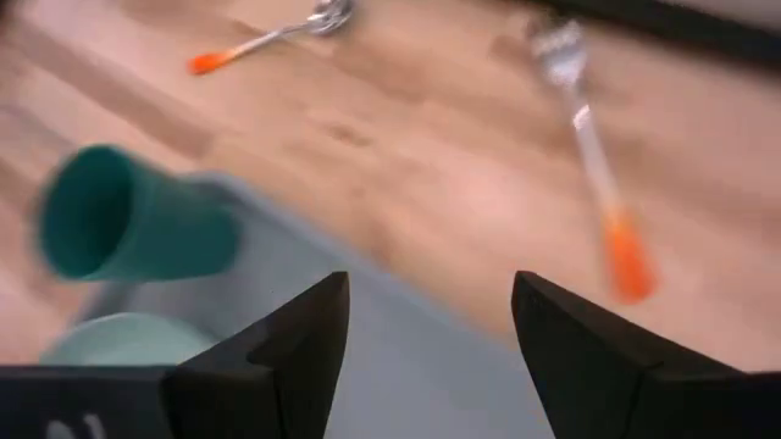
Work out how far the gripper fingertips are from the spoon at (x=199, y=65).
=> Roughly 0.37 metres.
How much further along its pointing direction must the tool tip go to reach the level of the cup at (x=134, y=227)?
=> Roughly 0.10 metres.
How much do the fingers need to go left or right to get in line with the cup at (x=134, y=227)?
=> Left by 0.15 metres.
